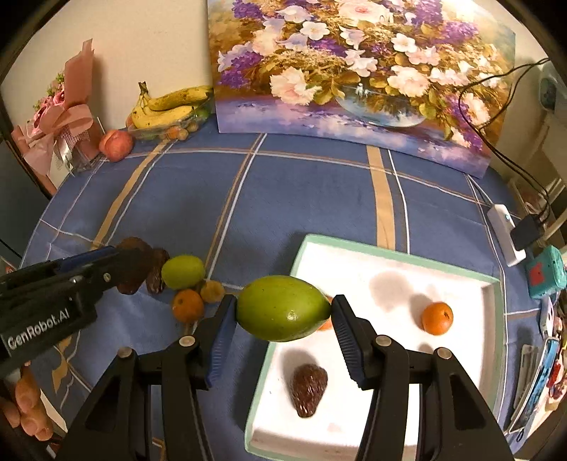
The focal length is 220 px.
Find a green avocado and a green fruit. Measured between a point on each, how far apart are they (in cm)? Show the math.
Green avocado: at (282, 309), depth ≈ 10.0 cm
Green fruit: at (183, 271), depth ≈ 21.4 cm
Difference in the image plane ≈ 10.5 cm
Depth difference = 21.4 - 10.0 = 11.4 cm
Total distance = sqrt(difference in the image plane^2 + depth difference^2) = sqrt(10.5^2 + 11.4^2) = 15.5 cm
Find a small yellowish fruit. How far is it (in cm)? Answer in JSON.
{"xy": [212, 291], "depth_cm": 21.6}
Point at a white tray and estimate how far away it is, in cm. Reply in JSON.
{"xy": [390, 259], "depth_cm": 22.5}
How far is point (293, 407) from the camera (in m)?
0.167
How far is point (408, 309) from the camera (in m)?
0.210
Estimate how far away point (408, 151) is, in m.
0.339
